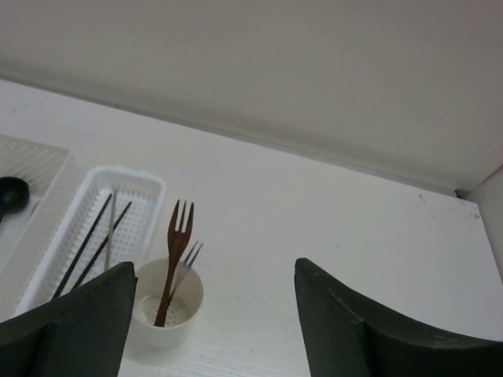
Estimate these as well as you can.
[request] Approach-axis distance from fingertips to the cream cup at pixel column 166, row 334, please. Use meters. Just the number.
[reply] 0.057
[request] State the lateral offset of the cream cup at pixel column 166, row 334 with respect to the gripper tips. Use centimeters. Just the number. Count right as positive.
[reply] -5.2
